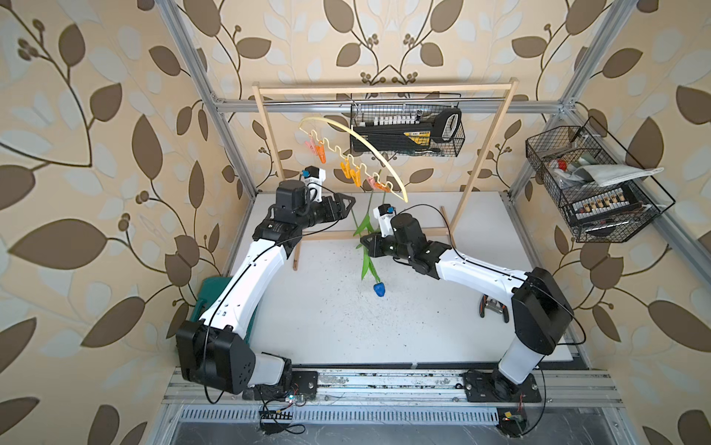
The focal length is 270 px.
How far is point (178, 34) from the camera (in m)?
0.764
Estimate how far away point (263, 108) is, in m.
0.648
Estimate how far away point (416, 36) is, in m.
0.788
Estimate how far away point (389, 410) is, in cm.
72.1
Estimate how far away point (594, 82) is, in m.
0.829
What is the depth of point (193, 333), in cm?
40.8
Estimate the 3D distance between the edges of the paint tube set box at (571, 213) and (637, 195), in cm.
13.2
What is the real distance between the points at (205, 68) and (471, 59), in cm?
83.3
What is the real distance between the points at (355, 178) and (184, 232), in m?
0.542
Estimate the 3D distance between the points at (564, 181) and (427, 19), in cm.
58.5
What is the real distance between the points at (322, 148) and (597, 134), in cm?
82.5
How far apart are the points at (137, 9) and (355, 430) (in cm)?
117.1
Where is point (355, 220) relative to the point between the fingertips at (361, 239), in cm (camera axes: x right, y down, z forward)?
-2.1, -5.8, 1.5
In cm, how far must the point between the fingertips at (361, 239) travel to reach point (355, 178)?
18.9
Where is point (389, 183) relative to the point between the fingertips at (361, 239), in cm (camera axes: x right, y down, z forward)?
7.8, -16.2, -8.9
